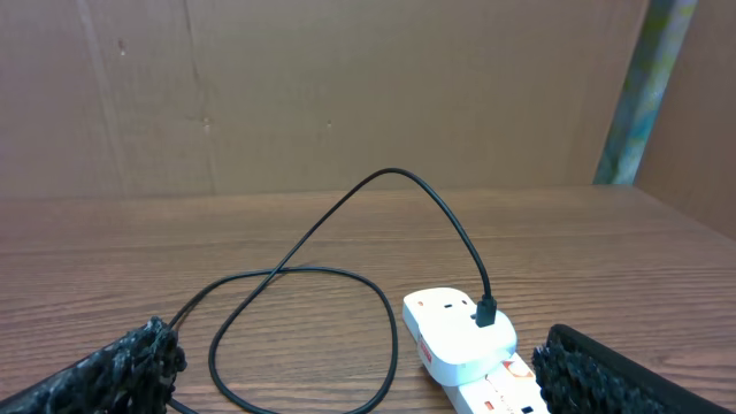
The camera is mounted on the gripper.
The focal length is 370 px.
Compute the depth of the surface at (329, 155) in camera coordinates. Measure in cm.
About 62.0 cm.

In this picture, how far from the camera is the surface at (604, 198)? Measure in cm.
I'd estimate 63.3 cm.

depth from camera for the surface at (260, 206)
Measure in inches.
Maybe 23.1 in.

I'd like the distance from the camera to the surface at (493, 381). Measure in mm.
Depth: 272 mm.

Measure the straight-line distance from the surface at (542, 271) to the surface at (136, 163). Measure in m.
0.617 m or so.

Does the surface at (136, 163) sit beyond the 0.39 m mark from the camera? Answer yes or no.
yes

